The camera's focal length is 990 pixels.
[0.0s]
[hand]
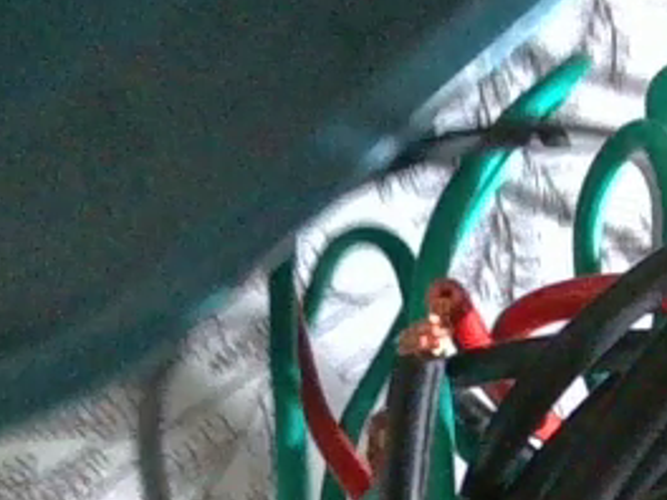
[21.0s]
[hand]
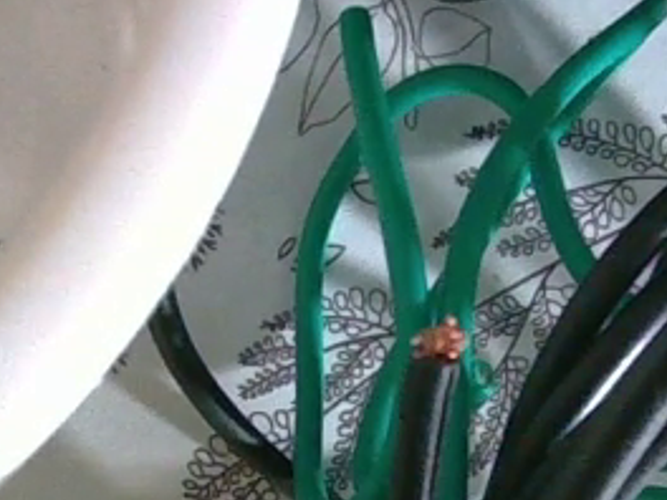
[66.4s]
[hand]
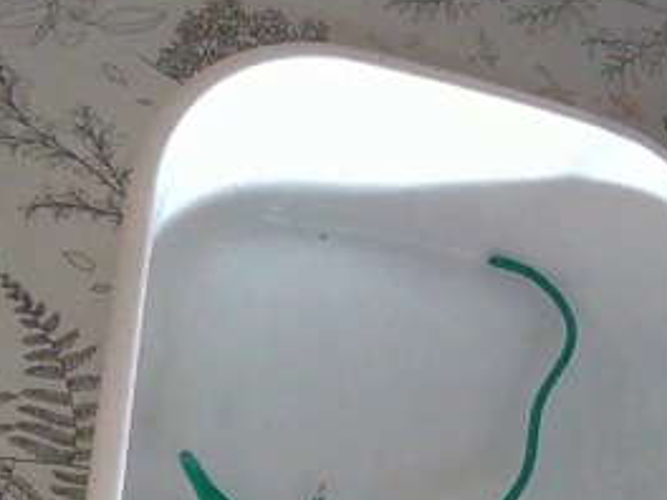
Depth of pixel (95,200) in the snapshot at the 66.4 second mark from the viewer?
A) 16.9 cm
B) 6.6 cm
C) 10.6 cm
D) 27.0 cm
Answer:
D
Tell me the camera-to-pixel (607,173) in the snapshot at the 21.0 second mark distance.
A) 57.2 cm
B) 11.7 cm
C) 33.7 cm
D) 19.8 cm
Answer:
B
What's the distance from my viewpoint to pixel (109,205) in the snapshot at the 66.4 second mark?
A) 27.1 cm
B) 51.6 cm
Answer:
A
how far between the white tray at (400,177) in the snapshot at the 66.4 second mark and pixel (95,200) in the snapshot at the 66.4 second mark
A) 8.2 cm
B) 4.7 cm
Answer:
A
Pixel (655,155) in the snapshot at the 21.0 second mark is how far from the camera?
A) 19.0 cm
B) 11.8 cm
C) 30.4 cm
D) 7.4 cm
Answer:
B
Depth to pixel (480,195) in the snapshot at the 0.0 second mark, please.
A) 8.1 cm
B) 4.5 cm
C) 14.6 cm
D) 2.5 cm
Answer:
C
